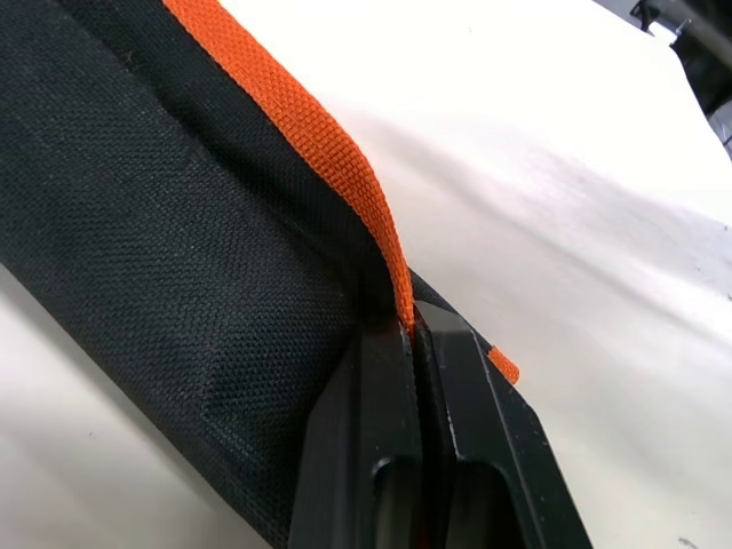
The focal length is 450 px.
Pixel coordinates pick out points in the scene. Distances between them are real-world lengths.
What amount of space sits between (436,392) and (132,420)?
5.3 cm

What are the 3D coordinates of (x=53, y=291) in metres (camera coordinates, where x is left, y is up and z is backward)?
(0.056, -0.003, -0.080)

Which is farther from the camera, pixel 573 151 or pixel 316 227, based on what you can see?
pixel 573 151

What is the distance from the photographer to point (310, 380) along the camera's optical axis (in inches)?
3.20

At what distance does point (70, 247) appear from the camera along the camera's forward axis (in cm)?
8.0

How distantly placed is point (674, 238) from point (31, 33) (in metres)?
0.24

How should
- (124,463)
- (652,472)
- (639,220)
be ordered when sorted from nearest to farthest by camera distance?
(124,463), (652,472), (639,220)

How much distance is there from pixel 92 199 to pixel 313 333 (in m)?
0.05

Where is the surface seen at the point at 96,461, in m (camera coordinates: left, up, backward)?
(0.045, -0.032, -0.074)

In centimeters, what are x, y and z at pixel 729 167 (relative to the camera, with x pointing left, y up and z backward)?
(-23.6, 6.9, -28.8)

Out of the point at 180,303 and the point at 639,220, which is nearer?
the point at 180,303

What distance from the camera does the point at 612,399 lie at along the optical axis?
0.12 m

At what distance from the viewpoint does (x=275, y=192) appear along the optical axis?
0.317ft

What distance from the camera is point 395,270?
0.282 feet

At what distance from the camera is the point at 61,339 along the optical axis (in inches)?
3.20

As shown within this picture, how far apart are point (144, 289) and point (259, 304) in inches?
0.78

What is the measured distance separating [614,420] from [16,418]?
5.14 inches

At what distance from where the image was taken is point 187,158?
9.5 centimetres

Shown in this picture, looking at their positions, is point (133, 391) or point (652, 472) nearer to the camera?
point (133, 391)

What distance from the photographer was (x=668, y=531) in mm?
100

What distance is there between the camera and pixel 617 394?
0.12 metres

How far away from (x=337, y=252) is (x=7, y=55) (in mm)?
76

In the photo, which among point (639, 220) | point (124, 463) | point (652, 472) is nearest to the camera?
point (124, 463)
